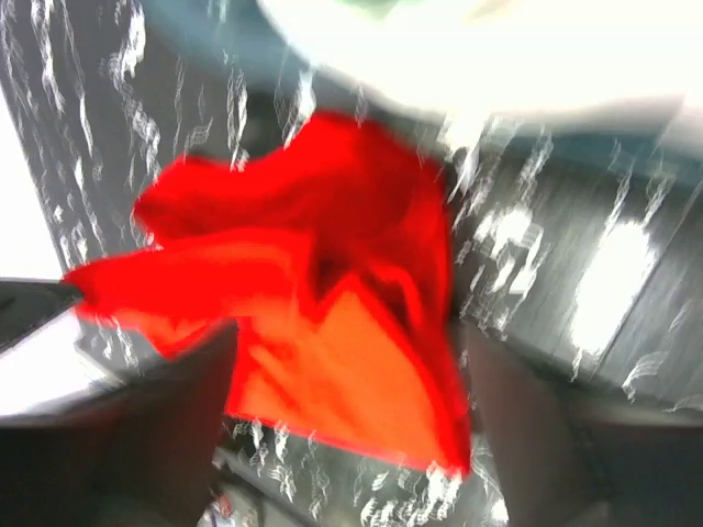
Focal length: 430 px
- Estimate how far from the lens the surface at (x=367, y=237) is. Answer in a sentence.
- It's 238 millimeters away.
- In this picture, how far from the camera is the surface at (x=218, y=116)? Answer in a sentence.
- The depth is 290 millimeters.
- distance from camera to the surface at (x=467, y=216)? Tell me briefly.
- Estimated at 223 millimeters.
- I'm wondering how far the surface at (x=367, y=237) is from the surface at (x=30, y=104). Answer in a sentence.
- I get 412 millimeters.
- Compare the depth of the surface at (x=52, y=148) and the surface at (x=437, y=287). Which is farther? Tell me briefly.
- Looks like the surface at (x=52, y=148).
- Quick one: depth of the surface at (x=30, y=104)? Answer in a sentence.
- It's roughly 428 millimeters from the lens.
